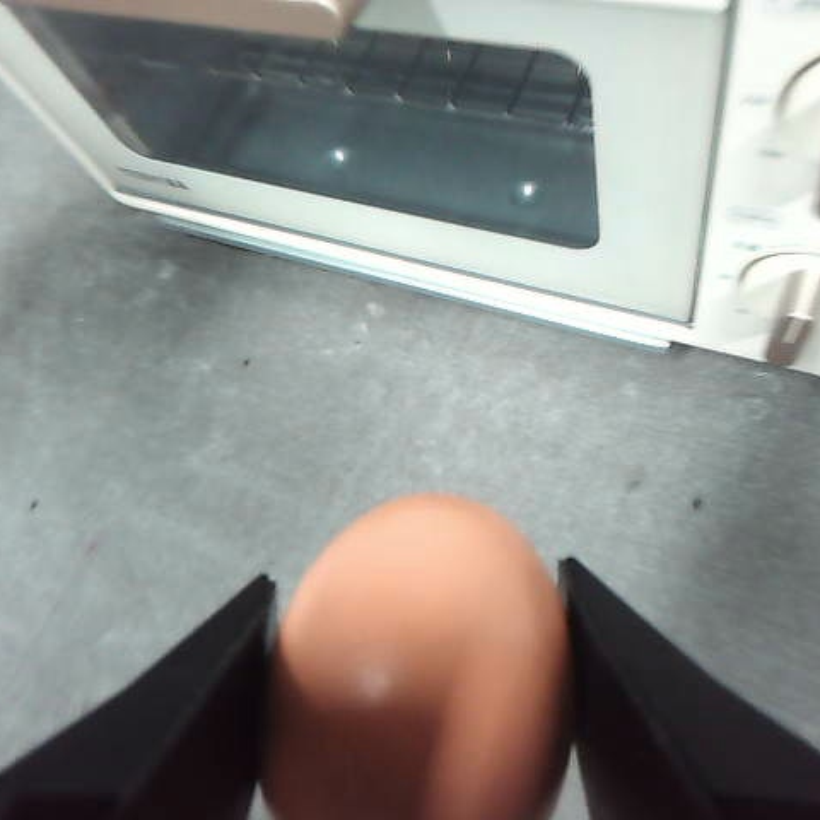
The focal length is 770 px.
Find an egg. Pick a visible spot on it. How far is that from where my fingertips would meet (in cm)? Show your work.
Where the fingertips would meet: pixel (417, 592), depth: about 12.3 cm
Egg: pixel (419, 684), depth: about 9.3 cm
Ahead = object depth - fingertip depth = 9.3 - 12.3 = -3.0 cm
Right of the fingertips: about 0.0 cm
Down from the fingertips: about 0.4 cm
Distance = sqrt(ahead^2 + right^2 + down^2) = sqrt((-3.0)^2 + 0.0^2 + 0.4^2) = 3.0 cm
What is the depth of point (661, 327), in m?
0.293
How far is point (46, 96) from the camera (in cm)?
33.8
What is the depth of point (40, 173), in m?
0.471
